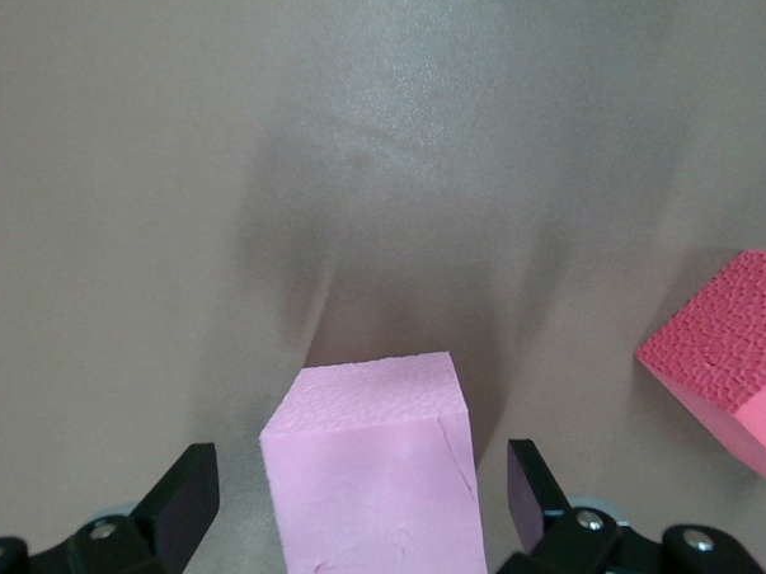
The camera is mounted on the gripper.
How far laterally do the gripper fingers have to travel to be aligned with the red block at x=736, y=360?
Right 11.9cm
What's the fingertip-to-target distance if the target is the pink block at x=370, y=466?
Approx. 2.3cm
